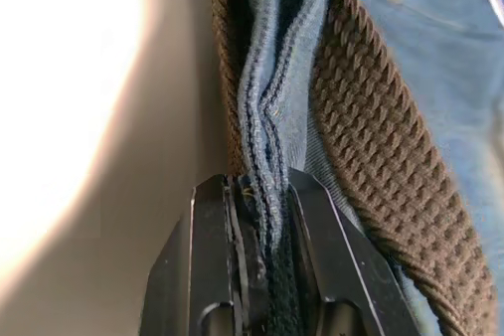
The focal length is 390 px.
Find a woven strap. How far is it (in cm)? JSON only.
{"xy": [392, 175], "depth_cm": 11.7}
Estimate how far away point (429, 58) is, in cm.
21.3
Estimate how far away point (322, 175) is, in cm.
12.4
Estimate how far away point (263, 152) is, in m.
0.075
